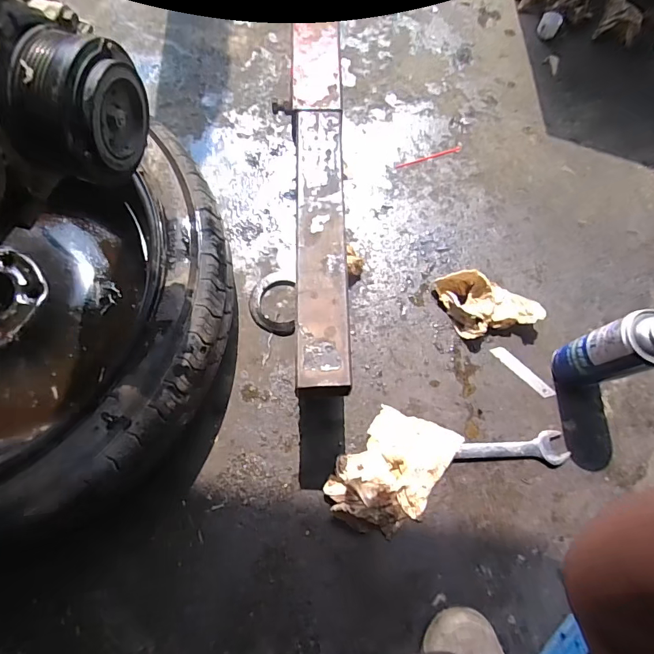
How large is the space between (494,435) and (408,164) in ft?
1.485

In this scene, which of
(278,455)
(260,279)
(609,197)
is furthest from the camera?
(609,197)

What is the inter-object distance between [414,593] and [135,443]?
380mm

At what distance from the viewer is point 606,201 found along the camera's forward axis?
71.7 centimetres

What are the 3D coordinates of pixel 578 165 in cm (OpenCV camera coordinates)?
(43.0, -27.6, 73.5)

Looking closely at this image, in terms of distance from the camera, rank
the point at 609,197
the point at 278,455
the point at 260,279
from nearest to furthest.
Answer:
the point at 278,455
the point at 260,279
the point at 609,197

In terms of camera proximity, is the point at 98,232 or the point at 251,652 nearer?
the point at 251,652

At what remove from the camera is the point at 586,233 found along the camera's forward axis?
69.3 cm

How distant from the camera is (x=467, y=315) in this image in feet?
2.028

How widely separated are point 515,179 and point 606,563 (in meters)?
0.655

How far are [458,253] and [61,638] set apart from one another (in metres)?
0.730

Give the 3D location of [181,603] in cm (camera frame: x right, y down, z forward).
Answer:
(-17.5, 33.3, 51.7)

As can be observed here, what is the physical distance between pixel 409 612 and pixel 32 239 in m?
0.732

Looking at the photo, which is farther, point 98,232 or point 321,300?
point 98,232

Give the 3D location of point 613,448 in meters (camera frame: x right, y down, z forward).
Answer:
(0.398, 0.169, 0.598)

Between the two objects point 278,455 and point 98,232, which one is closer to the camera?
point 278,455

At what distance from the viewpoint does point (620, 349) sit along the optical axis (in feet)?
1.597

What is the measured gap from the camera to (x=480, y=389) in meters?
0.609

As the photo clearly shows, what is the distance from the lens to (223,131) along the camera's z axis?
737mm

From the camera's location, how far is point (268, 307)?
0.630 meters

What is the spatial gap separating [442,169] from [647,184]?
360 mm

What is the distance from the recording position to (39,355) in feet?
1.906

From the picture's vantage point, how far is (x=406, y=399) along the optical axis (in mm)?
597
